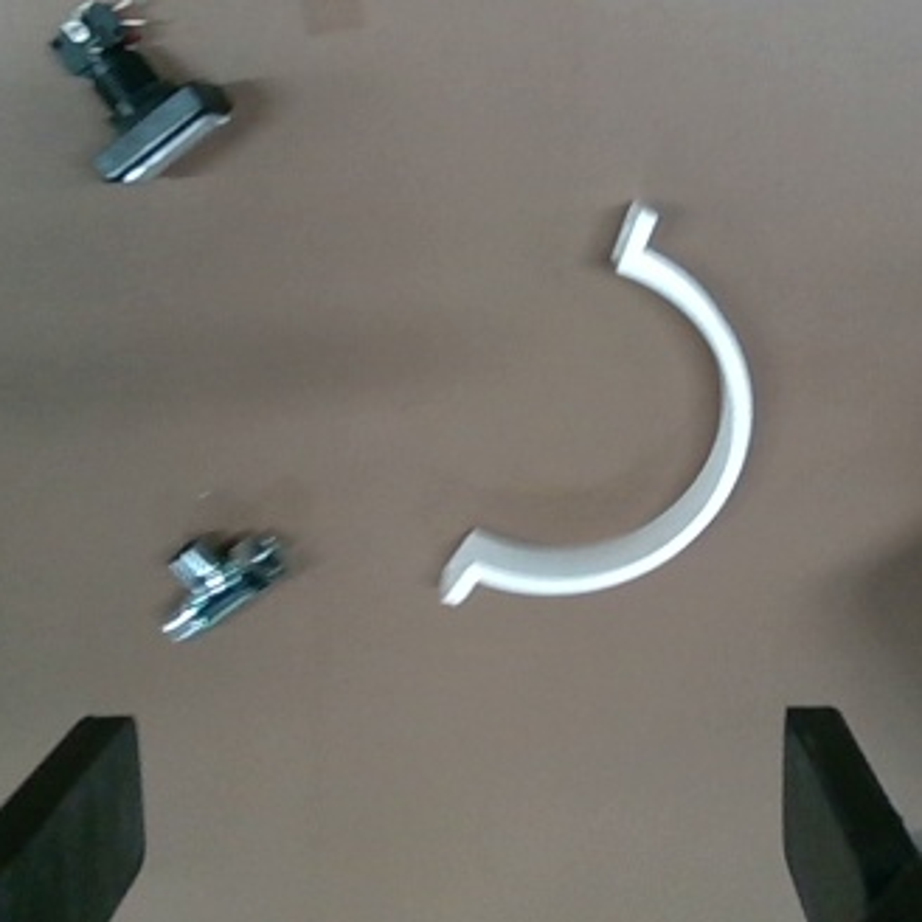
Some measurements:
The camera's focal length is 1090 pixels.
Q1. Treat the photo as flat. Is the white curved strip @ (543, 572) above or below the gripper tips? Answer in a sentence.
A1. The white curved strip @ (543, 572) appears above the gripper tips in the photo.

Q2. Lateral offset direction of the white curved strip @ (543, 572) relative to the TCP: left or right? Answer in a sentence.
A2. For alignment with the white curved strip @ (543, 572), the direction of travel is right.

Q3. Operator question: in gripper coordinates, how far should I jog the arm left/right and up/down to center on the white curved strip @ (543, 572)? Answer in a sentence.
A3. The sideways and vertical offset from the gripper's axis to the white curved strip @ (543, 572) is 0.013 m right and 0.078 m down.

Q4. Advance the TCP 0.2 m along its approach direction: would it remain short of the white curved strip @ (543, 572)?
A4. yes

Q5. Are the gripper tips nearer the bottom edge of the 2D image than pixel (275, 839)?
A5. No.

